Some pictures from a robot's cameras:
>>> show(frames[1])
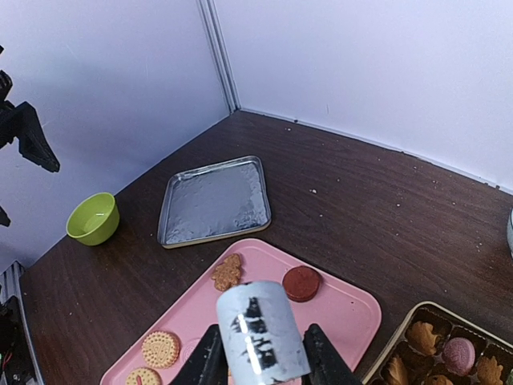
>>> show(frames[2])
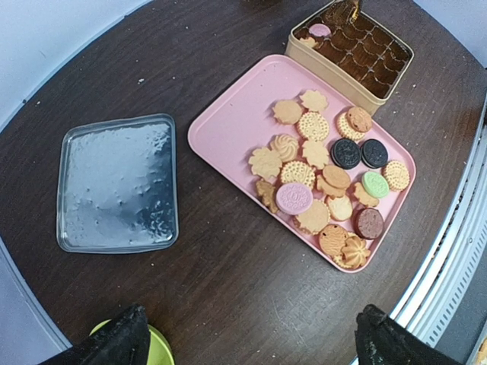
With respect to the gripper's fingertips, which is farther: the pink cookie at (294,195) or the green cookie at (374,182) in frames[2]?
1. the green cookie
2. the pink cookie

1.

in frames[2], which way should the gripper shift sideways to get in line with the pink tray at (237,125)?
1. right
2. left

2.

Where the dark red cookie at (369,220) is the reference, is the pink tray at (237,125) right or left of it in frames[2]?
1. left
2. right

1.

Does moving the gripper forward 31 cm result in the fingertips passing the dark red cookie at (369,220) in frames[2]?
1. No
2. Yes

2.

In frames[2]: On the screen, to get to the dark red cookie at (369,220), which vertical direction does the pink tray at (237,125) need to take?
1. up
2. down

2.

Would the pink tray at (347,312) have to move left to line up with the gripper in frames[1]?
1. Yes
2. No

1.

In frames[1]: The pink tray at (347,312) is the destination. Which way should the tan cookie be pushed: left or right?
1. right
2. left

1.

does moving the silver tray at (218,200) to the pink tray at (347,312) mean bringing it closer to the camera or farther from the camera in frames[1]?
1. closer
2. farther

1.

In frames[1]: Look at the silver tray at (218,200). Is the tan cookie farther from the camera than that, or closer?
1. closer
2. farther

1.

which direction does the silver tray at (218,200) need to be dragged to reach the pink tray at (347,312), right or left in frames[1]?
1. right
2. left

1.

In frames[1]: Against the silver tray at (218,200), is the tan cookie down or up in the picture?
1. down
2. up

1.

